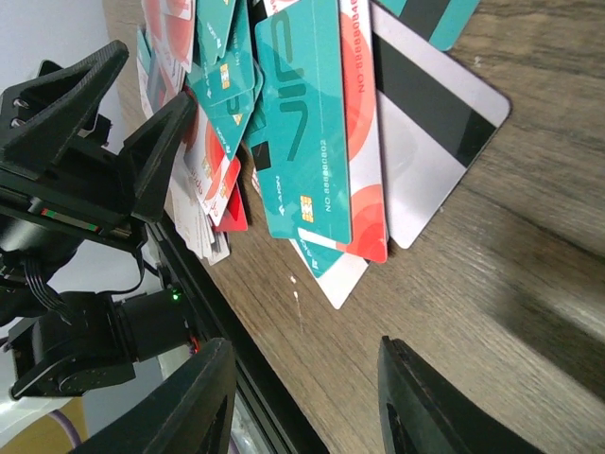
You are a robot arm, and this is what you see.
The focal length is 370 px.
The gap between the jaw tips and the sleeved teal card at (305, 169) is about 8cm.
